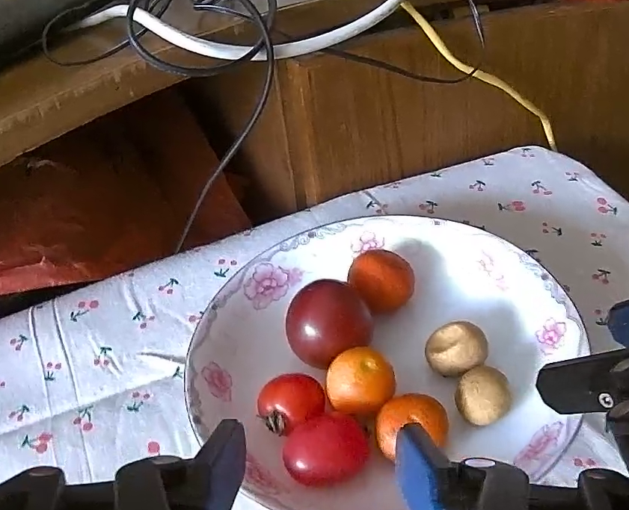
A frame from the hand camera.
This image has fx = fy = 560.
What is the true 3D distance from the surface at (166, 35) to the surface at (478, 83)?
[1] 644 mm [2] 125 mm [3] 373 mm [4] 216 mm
[4] 216 mm
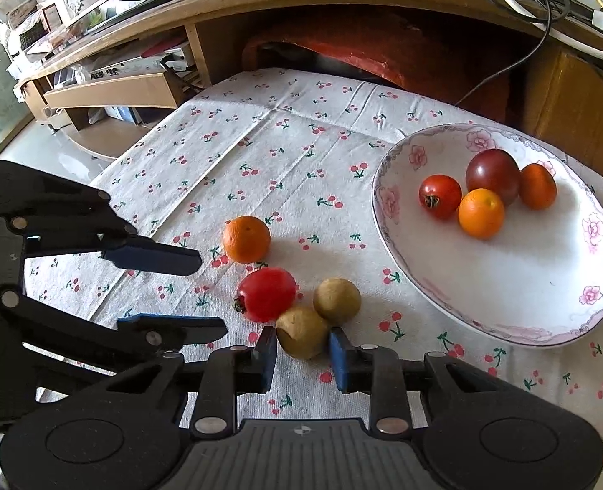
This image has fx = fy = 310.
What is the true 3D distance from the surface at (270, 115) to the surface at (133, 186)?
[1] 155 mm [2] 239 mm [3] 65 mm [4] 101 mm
[1] 155 mm
